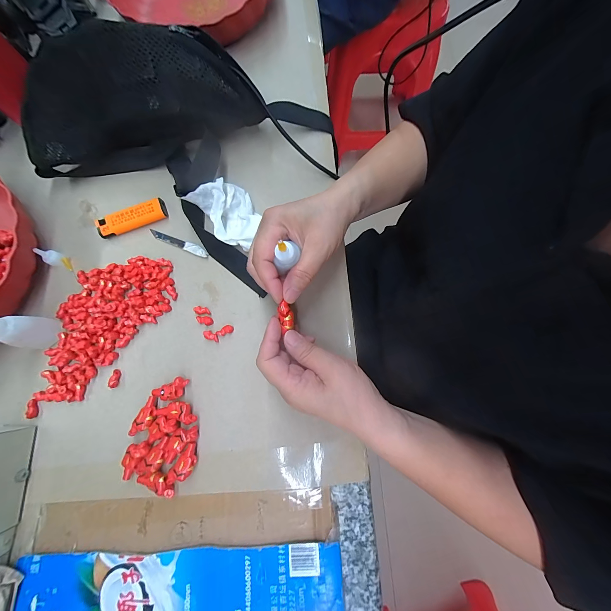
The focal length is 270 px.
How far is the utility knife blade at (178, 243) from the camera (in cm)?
31.5
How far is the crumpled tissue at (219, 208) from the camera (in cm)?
30.1
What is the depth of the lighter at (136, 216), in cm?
32.0
